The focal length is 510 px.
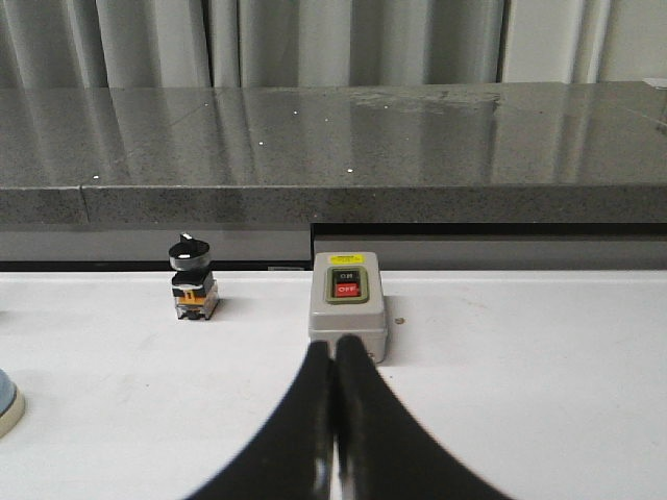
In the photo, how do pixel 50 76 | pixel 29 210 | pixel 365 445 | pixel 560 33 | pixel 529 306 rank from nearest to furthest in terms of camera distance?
pixel 365 445, pixel 529 306, pixel 29 210, pixel 560 33, pixel 50 76

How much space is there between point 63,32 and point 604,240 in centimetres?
107.2

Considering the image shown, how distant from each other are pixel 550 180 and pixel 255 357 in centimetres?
31.8

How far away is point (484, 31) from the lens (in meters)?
1.026

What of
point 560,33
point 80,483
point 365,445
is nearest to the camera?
point 365,445

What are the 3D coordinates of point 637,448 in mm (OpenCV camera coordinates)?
(191, 131, 321)

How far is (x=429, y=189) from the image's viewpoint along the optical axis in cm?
48.6

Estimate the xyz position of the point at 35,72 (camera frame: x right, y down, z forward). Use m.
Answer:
(-0.620, -0.349, 1.091)

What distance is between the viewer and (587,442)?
1.069 ft

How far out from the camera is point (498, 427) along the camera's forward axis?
339 millimetres

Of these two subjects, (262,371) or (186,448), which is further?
(262,371)

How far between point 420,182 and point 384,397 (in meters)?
0.426

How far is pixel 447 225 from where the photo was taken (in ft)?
1.701

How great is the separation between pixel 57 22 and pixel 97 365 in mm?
920

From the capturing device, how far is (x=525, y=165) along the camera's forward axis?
53.8 centimetres

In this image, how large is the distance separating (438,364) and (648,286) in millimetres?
247

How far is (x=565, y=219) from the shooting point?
49.1 cm

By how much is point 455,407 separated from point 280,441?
31.1 centimetres

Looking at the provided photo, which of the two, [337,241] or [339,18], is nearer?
[337,241]

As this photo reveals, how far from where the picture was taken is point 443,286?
1.645 feet

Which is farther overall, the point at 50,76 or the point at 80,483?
the point at 50,76

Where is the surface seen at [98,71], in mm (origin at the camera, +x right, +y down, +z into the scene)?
(-484, -349, 1083)

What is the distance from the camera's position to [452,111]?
2.619 ft
